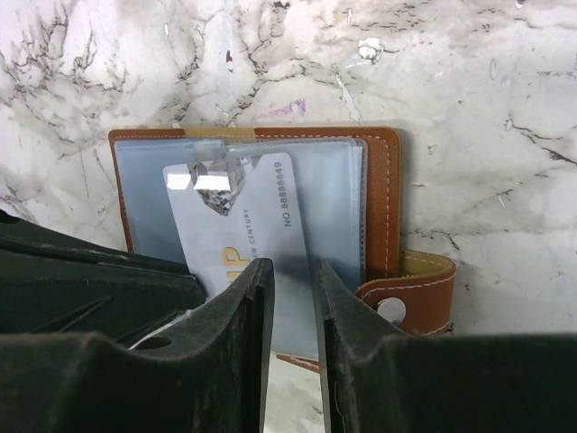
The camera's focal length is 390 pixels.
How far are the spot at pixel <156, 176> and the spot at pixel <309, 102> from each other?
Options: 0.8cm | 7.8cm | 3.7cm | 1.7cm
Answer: 7.8cm
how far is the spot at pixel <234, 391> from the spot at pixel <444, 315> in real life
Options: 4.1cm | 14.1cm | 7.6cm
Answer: 7.6cm
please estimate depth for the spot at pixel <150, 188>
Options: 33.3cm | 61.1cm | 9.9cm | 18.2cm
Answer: 18.2cm
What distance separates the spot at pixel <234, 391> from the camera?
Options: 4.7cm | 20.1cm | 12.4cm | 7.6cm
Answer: 7.6cm
